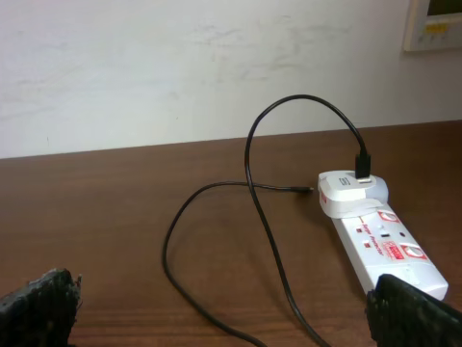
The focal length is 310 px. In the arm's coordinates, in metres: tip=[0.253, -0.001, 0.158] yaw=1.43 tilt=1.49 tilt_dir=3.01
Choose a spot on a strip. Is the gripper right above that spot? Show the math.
Strip: at (388, 246)
Where the gripper would land: below the picture
Offset right in the picture ≈ 0.142 m
Offset up in the picture ≈ 0.165 m
Picture right, in the arm's axes = (cos(yaw), sin(yaw)) = (cos(1.43), sin(1.43)) = (0.140, 0.990)
Picture up, in the arm's axes = (-sin(yaw), cos(yaw)) = (-0.990, 0.140)
Move = offset right × picture right + offset up × picture up = 0.142 × (0.140, 0.990) + 0.165 × (-0.990, 0.140) = (-0.143, 0.164) m
Target = tip + move = (0.253, -0.001) + (-0.143, 0.164) = (0.110, 0.163) m
Length of the move = √((-0.143)² + 0.164²) = 0.218 m
Lined up (within 0.02 m)? 0.218 ≥ 0.02, so no
